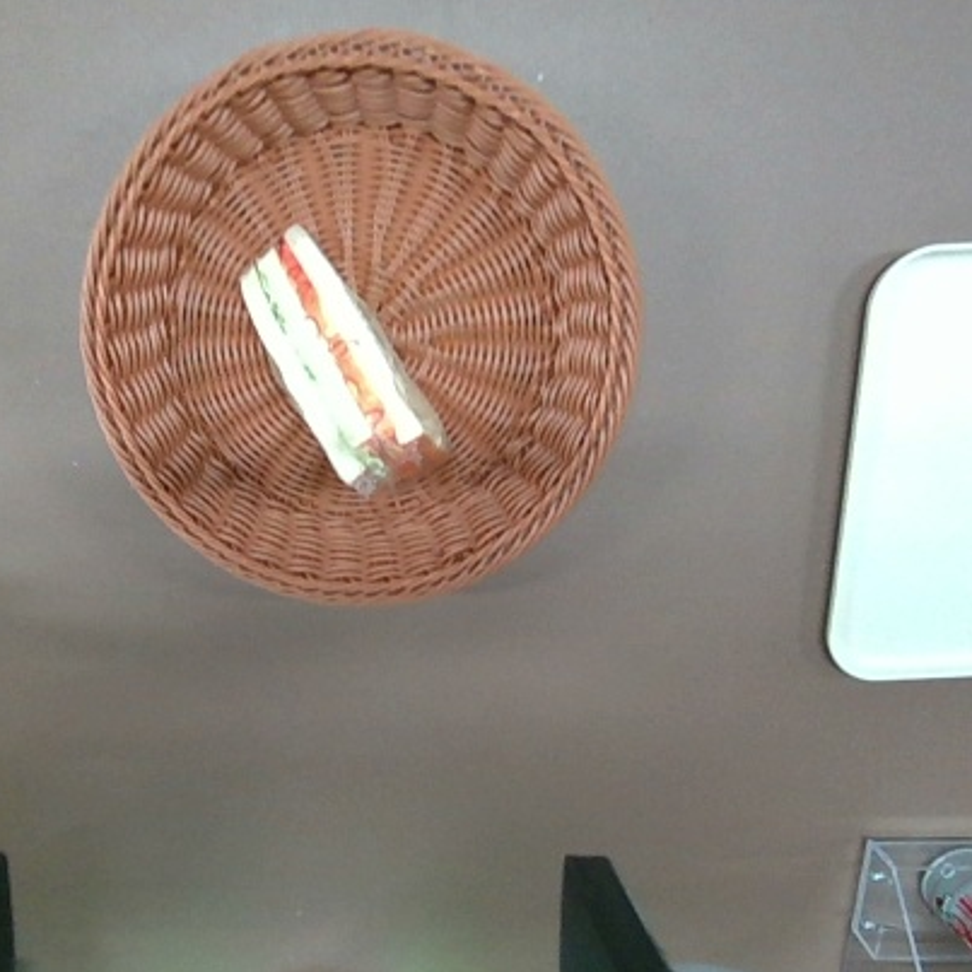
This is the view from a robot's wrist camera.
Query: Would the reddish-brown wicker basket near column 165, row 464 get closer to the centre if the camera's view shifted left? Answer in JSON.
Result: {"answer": "yes"}
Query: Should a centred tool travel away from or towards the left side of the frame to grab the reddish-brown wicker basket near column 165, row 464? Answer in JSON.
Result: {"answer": "towards"}
